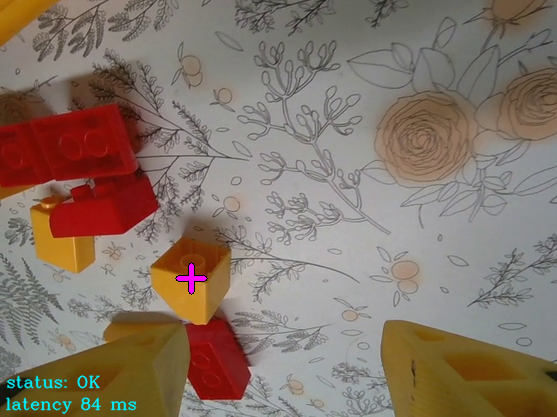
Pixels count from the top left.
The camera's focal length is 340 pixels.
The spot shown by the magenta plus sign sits 9 cm from the gripper's fingertips.
